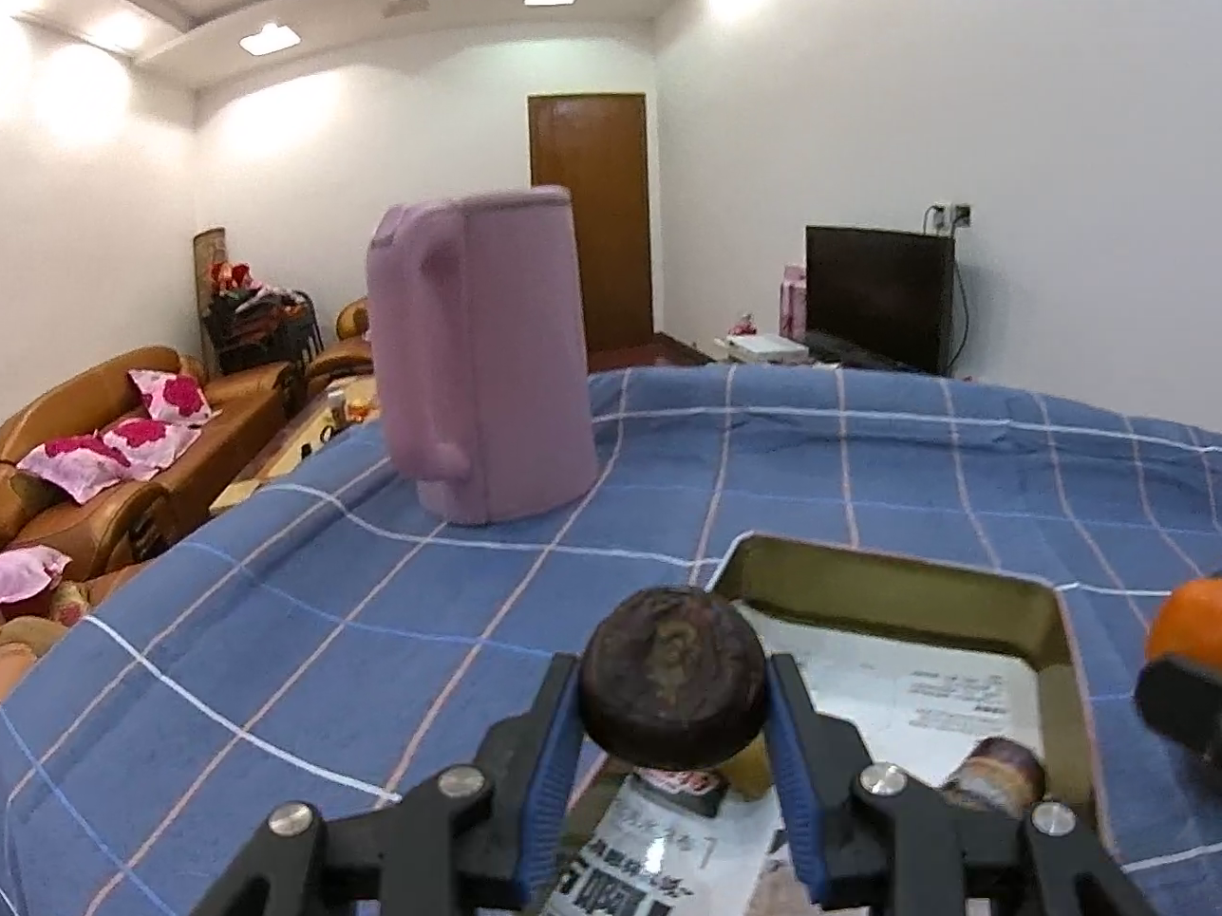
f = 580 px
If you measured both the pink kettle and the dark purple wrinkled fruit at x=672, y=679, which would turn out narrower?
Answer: the dark purple wrinkled fruit
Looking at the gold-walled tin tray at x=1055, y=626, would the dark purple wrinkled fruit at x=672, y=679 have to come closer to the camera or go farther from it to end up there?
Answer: farther
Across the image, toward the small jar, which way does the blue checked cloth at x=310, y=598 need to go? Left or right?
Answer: right
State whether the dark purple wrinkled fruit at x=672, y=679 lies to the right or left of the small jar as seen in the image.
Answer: left
